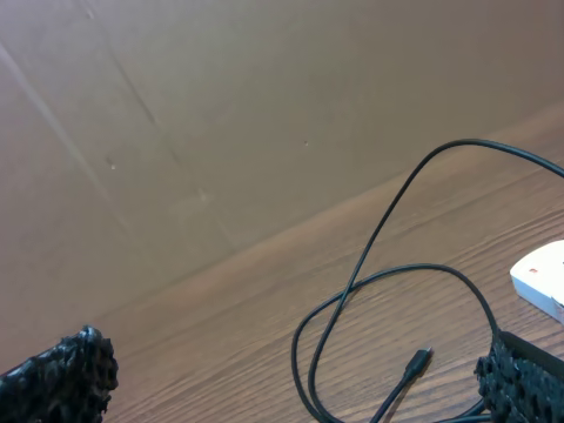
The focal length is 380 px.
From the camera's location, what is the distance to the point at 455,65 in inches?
22.09

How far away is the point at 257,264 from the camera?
595 mm

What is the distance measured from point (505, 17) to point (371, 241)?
0.394 meters

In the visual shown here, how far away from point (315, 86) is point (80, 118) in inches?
14.27

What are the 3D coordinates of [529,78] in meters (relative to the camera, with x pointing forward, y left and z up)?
(0.565, -0.385, 0.208)

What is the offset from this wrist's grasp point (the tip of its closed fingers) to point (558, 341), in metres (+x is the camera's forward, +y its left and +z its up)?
(0.165, -0.193, -0.059)

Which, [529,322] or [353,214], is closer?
[529,322]

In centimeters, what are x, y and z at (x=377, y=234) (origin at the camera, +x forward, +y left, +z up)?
(48.8, -12.5, -3.0)

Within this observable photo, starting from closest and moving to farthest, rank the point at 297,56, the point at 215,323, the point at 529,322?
the point at 529,322
the point at 215,323
the point at 297,56

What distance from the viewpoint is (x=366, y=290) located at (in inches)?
16.27

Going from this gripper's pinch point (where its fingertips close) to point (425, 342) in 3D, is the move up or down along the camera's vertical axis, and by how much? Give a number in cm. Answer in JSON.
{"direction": "down", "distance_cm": 7.7}

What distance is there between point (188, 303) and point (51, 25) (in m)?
0.447

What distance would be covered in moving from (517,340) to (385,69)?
55.1 cm

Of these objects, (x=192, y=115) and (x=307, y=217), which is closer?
(x=192, y=115)

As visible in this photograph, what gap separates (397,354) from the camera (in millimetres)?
322

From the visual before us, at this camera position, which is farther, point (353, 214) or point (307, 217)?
point (307, 217)

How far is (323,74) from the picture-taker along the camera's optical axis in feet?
1.869

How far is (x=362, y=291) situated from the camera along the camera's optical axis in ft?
1.361

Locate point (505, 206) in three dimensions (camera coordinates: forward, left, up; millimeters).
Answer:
(416, -254, 6)

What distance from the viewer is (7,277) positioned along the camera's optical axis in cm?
69.7

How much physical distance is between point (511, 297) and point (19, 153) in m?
0.699

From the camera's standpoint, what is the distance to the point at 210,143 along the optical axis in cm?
61.0

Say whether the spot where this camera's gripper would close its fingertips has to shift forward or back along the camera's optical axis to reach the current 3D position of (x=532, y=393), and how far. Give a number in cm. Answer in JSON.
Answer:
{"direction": "back", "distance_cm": 2.1}

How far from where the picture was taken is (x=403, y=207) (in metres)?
0.526

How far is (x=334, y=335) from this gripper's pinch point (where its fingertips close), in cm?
30.3

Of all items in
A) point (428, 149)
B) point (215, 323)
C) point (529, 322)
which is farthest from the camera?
point (428, 149)
